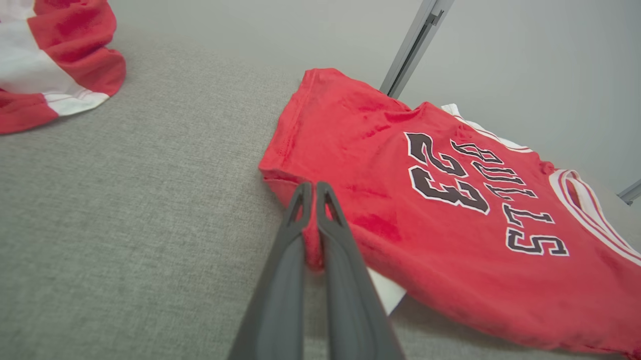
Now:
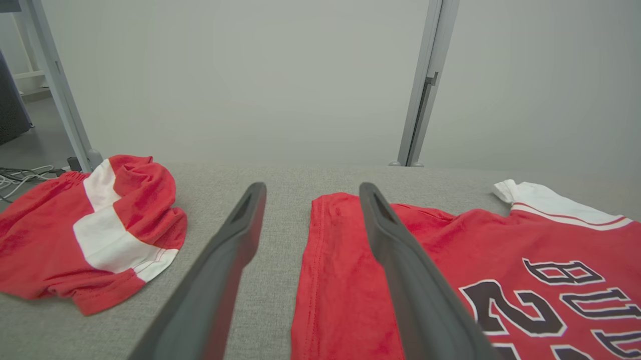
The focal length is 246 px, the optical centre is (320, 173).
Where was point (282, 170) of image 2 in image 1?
[253, 60]
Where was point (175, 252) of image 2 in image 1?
[105, 97]
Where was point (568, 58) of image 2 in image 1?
[566, 39]
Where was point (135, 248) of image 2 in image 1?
[50, 72]
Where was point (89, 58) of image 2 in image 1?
out of view
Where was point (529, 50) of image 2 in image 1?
[535, 17]
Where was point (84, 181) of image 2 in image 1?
out of view
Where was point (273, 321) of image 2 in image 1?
[213, 183]
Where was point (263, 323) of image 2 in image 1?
[201, 182]
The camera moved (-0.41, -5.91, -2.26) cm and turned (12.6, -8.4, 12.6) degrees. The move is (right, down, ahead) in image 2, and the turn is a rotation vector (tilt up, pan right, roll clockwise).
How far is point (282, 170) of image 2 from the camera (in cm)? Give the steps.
Match in image 1: (253, 60)
Lens distortion: small
Corrected for the turn = (253, 60) rotated by (-12.6, 8.4, -12.6) degrees = (278, 134)
Disparity in y = 134 - 170 = -36 px
Pixels from centre = 134 - 173 = -39 px
Depth = (focal length * move down - pixels from centre * move ahead) / disparity = (246 * (-5.91) - (-39) * (-2.26)) / (-36) = (-1453.86 - 88.14) / (-36) = -1542 / (-36) = 42.8 cm
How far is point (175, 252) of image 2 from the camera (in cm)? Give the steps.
Match in image 1: (105, 97)
Lens distortion: too large to triangulate
Depth ~ 24.2 cm
